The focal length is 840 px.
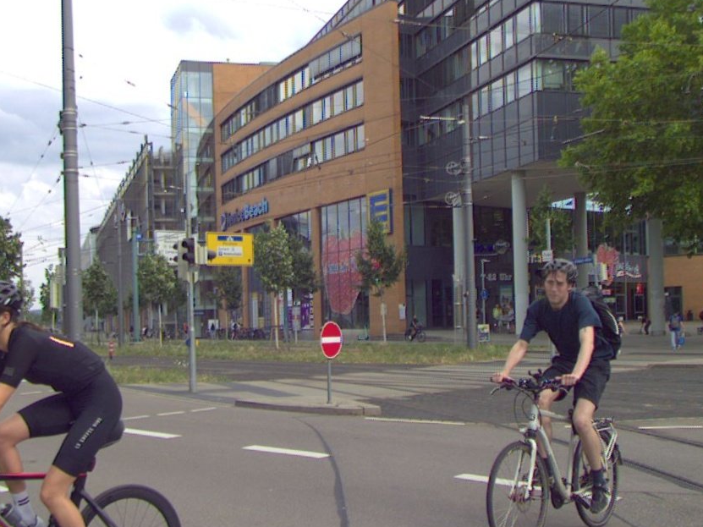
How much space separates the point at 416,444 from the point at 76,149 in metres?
17.0

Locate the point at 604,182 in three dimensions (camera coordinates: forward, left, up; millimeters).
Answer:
(41965, -11748, 3648)

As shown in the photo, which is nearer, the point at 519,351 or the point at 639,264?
the point at 519,351

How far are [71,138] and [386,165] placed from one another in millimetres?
38714

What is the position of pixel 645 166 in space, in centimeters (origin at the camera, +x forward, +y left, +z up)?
(3886, -1255, 401)

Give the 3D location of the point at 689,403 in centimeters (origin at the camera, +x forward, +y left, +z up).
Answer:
(1480, -558, -228)

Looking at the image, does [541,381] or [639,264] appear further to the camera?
[639,264]

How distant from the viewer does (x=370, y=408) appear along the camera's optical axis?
13.6 m

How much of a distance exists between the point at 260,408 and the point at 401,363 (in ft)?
49.4

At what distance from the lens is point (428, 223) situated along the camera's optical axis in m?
63.7

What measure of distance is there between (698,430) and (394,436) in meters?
4.06

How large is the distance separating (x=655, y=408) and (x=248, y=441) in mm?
7026

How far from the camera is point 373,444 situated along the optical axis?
9.96m

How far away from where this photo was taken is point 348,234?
6483 cm

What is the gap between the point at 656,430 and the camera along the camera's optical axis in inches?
461

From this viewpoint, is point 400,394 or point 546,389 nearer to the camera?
point 546,389

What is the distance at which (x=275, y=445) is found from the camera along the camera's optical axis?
995 centimetres

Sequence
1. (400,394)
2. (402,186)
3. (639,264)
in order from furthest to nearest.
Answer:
(639,264)
(402,186)
(400,394)

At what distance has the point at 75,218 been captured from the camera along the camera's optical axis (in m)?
23.5

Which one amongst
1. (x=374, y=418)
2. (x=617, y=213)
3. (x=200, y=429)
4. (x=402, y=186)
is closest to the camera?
(x=200, y=429)

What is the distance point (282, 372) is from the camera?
2488cm

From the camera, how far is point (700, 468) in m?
8.82

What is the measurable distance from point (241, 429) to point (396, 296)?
4862 centimetres
